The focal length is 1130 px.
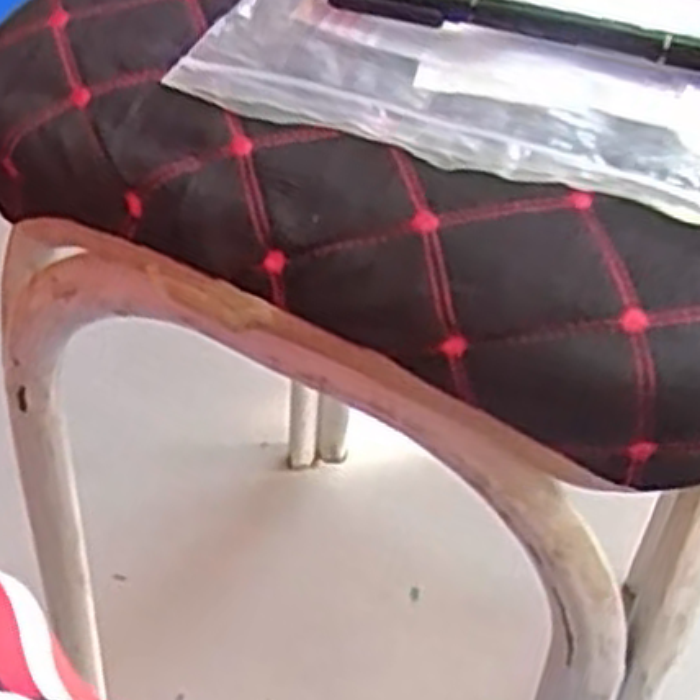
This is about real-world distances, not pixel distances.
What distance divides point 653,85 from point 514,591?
45.9 centimetres

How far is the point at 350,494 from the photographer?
0.799m

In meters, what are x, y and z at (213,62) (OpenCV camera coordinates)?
(-0.040, -0.084, 0.332)

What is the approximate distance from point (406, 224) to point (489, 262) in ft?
0.082

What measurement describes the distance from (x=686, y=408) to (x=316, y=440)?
21.40 inches

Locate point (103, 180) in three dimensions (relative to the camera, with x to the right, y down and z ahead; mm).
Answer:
(-71, -49, 324)

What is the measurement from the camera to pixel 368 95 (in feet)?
1.054

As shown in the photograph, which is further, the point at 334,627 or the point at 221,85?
the point at 334,627

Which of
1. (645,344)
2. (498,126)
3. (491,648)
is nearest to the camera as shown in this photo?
(645,344)

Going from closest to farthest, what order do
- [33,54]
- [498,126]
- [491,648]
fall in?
[498,126] < [33,54] < [491,648]

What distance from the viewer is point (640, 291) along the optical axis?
0.277m

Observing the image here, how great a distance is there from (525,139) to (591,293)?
0.053 m

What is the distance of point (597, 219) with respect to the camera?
290mm

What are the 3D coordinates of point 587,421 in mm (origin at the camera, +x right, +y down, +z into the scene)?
(59, 18, 284)

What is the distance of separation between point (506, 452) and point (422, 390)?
2.8 cm

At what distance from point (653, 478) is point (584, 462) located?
0.061 feet

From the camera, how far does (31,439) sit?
44.3 cm

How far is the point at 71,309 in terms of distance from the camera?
376mm

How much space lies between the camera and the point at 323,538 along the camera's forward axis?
797mm

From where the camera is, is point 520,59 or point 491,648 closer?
point 520,59

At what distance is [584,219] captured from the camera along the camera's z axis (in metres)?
0.290

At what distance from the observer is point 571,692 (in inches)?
14.09

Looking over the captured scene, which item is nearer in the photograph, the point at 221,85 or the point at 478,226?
the point at 478,226
